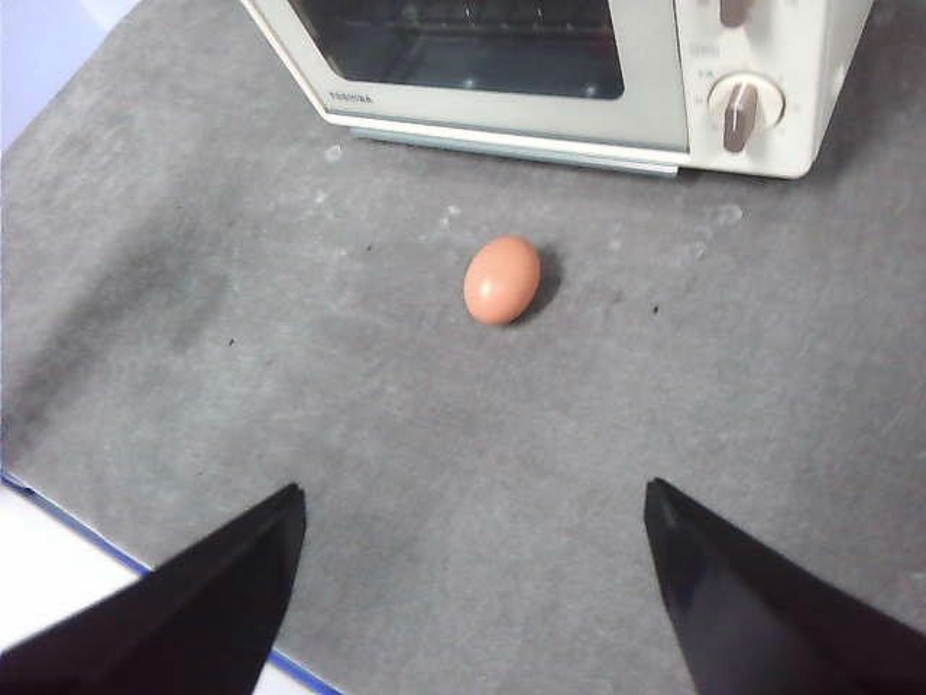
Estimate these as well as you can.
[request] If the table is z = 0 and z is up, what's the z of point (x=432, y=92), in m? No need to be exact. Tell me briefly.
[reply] Its height is 0.06 m.
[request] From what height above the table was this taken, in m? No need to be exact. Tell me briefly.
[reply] The camera is at 0.33 m.
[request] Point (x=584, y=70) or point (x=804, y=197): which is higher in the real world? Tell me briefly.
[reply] Point (x=584, y=70) is higher.
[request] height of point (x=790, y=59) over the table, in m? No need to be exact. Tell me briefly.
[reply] Its height is 0.10 m.
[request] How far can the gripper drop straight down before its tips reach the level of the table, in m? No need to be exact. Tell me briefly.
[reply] I'd estimate 0.22 m.
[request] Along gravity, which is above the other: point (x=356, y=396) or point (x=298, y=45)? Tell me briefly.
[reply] It's point (x=298, y=45).
